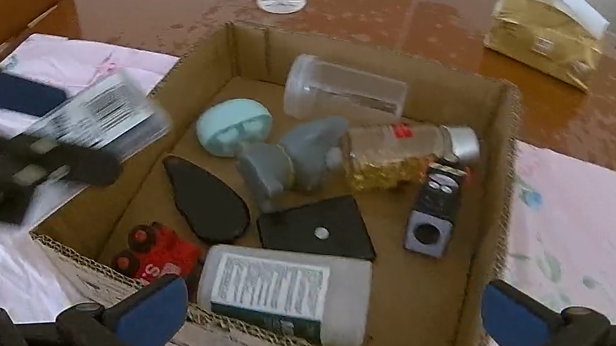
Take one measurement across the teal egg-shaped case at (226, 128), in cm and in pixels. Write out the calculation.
Actual span ≈ 5.8 cm
Endpoints: (200, 146), (263, 105)
Span in pixels = √((263 − 200)² + (146 − 105)²) = 75 px
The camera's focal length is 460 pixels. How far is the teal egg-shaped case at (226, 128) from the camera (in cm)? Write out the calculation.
Distance from the camera = focal length × actual span ÷ span in pixels = 460 × 5.8 ÷ 75 = 35.6 cm
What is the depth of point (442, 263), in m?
0.290
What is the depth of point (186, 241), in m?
0.268
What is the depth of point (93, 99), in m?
0.204
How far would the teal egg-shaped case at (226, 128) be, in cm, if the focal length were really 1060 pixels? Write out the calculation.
Distance from the camera = focal length × actual span ÷ span in pixels = 1060 × 5.8 ÷ 75 = 82.0 cm
